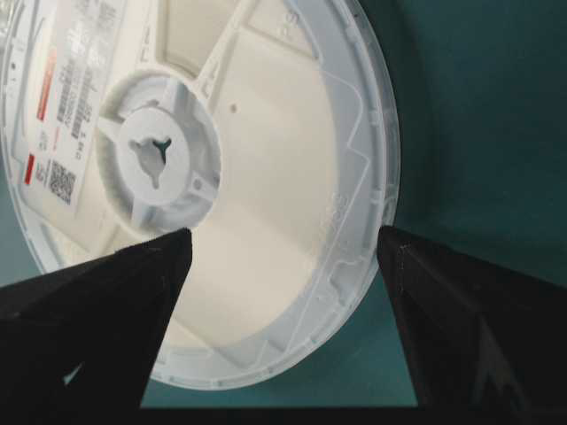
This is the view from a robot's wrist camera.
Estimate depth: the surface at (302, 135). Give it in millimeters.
~177 millimeters
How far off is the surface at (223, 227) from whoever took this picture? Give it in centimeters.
~20.0 centimeters
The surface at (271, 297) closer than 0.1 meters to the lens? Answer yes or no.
No
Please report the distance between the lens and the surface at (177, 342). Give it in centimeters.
~22.1 centimeters
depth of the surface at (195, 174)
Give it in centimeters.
~20.2 centimeters
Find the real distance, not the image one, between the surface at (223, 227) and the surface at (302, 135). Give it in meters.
~0.045 meters
